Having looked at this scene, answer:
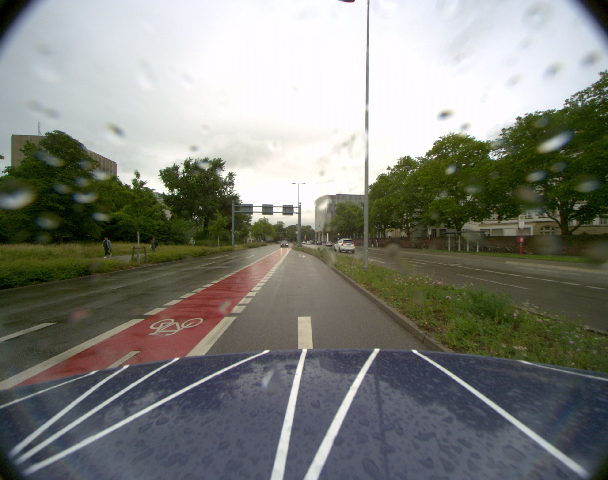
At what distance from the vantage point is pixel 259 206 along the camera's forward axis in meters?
34.5

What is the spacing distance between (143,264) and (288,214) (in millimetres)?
23054

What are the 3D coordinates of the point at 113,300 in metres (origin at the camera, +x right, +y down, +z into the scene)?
(-5.72, 1.72, 6.38)

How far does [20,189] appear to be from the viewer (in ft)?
58.3

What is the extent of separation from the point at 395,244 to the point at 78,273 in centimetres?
4734

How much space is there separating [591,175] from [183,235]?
156ft

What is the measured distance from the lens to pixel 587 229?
39472mm

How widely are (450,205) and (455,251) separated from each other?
6.00 m

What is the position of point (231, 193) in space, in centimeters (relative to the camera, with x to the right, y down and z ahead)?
(-1528, -1002, 4400)

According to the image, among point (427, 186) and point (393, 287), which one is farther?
point (427, 186)

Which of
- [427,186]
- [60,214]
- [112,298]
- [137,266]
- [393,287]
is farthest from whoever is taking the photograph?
[427,186]

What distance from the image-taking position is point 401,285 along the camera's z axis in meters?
5.99

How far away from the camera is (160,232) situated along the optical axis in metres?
32.4

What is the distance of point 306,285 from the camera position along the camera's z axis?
8.01 metres

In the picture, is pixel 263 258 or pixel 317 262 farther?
pixel 263 258

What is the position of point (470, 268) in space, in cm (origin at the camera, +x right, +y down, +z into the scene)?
(1078, 167, 1390)

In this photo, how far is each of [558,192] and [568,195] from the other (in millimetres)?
766

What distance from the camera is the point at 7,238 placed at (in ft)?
69.2

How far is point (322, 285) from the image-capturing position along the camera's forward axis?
25.6ft

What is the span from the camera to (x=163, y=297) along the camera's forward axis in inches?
263

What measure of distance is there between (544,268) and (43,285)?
2523 centimetres

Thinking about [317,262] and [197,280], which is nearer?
[197,280]

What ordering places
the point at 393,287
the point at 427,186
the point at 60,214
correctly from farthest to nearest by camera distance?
the point at 427,186
the point at 60,214
the point at 393,287
